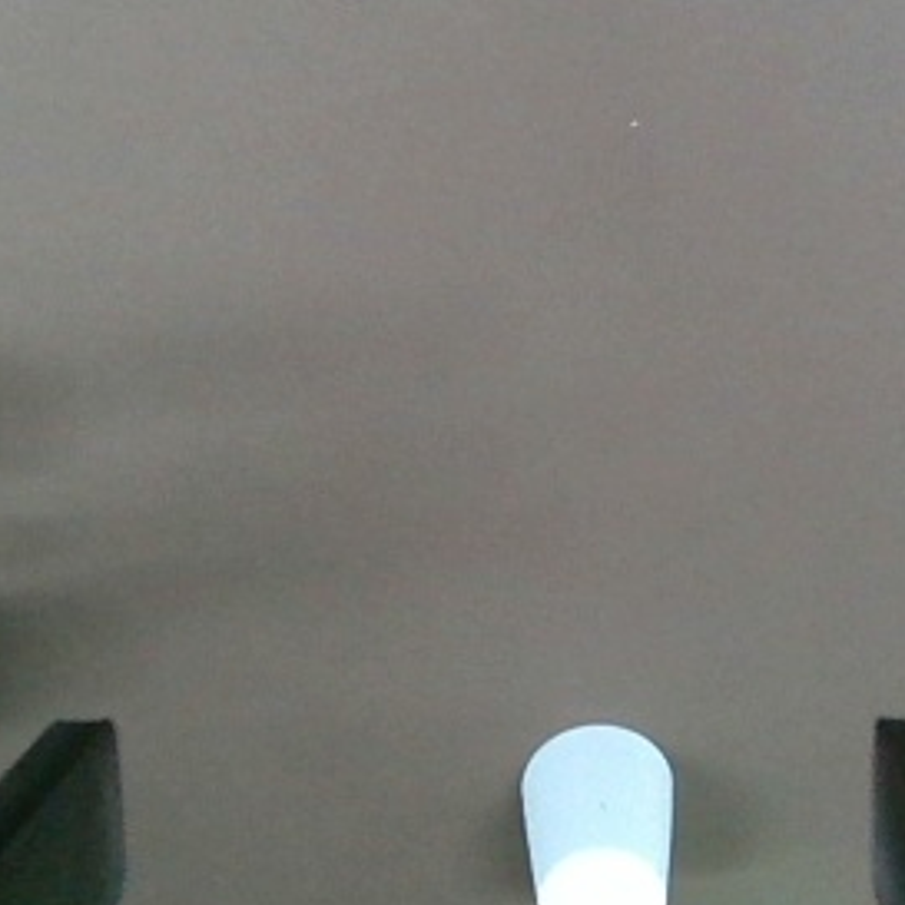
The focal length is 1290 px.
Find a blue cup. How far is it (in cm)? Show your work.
Position in the image: (595, 843)
Edges: (525, 840), (671, 840)
Size in the image = 671 - 525 = 146 px
True size ≈ 6.6 cm
Depth = focal length × true size / size in the image = 1290 × 6.6 / 146 = 58.3 cm
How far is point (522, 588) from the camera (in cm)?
60.9
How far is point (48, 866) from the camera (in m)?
0.131
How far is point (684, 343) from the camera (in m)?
0.575
